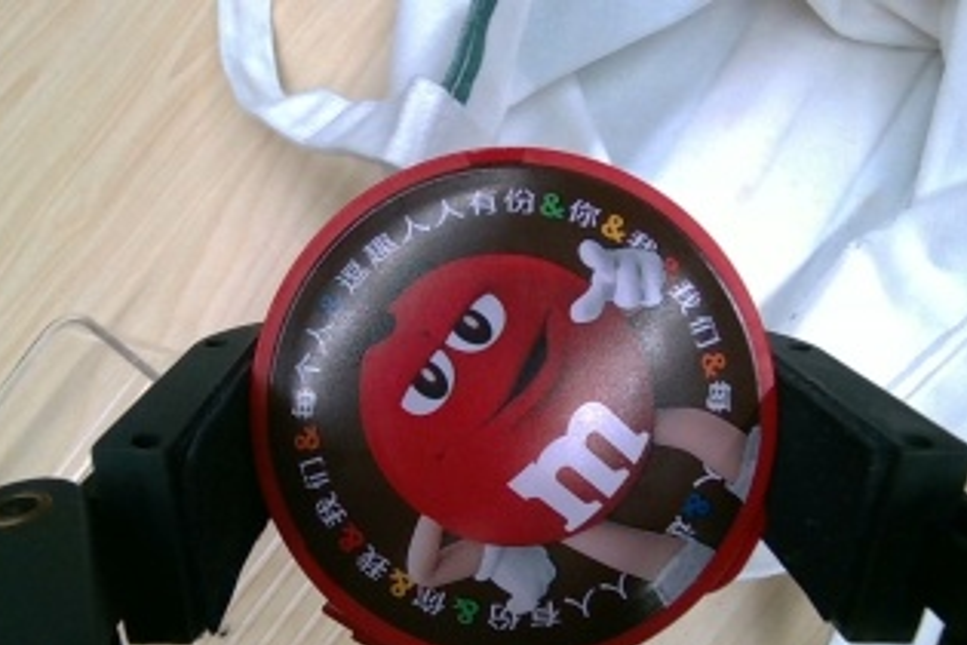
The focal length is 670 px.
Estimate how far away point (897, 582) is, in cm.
7.0
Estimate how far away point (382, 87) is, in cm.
28.6
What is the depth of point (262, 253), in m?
0.28
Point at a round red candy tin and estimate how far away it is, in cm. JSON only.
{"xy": [514, 376], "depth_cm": 7.7}
